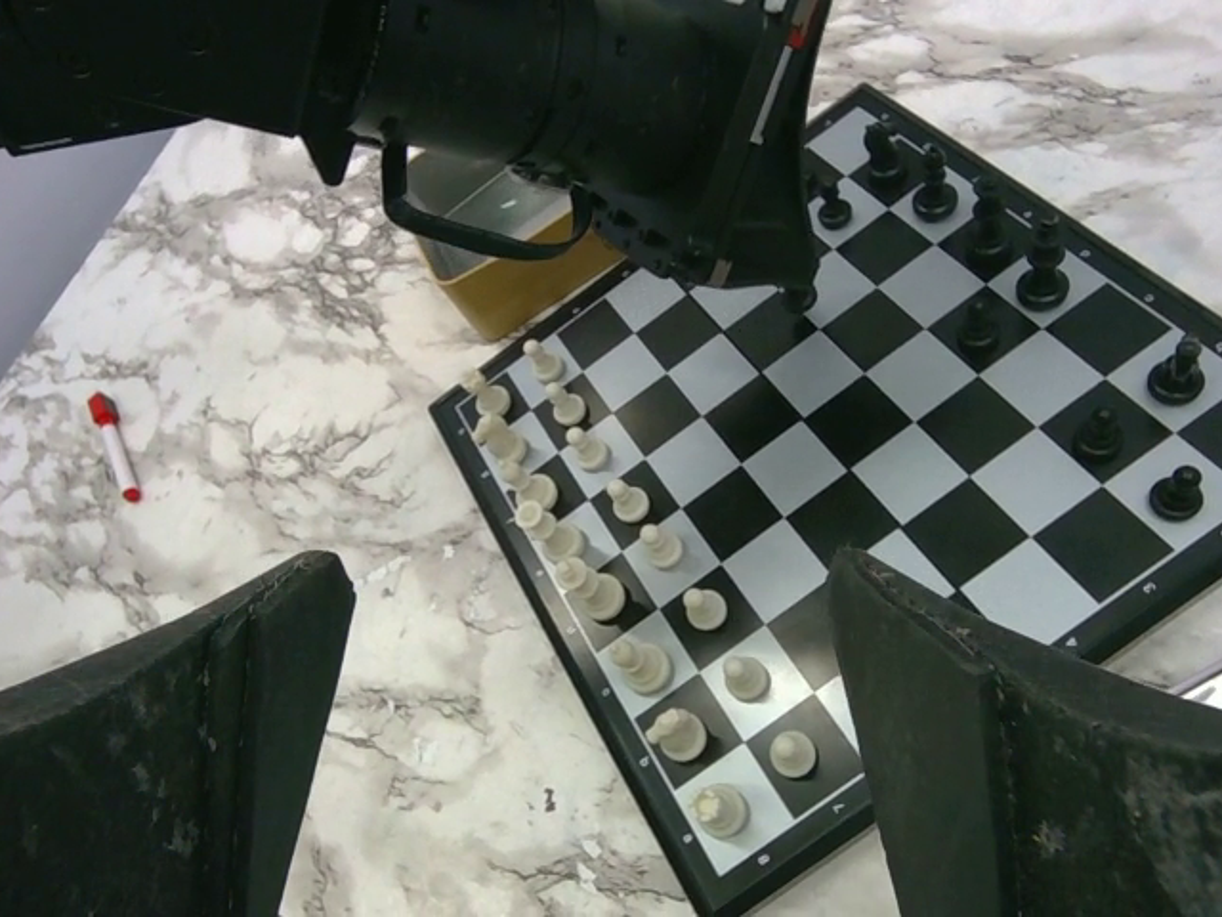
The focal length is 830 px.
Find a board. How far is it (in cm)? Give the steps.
Pixel: (814, 430)
Edges: (565, 667), (1138, 264)
Apparent span = sqrt((1138 - 565)^2 + (667 - 264)^2) = 701 px
Physical span: about 28.3 cm
Depth = focal length * physical span / apparent span = 830 * 28.3 / 701 = 33.5 cm
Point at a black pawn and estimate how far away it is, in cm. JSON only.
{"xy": [1045, 285], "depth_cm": 32.9}
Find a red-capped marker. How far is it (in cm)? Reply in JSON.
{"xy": [100, 402], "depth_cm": 56.4}
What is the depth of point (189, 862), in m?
0.094
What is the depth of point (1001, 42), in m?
0.424
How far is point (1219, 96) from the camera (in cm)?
36.5
